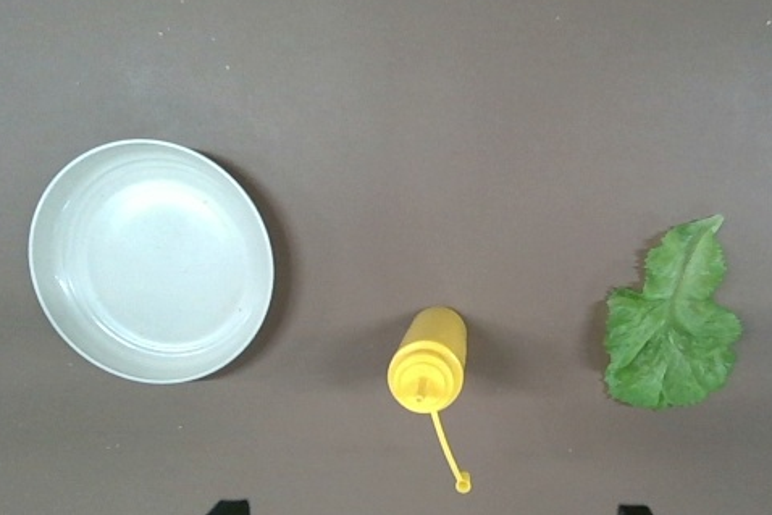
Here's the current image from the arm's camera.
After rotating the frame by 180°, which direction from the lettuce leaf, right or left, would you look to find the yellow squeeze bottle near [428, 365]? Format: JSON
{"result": "right"}
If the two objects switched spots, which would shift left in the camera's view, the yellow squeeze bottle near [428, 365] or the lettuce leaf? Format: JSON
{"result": "the lettuce leaf"}
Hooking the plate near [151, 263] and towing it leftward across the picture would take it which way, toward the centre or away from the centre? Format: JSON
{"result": "away from the centre"}
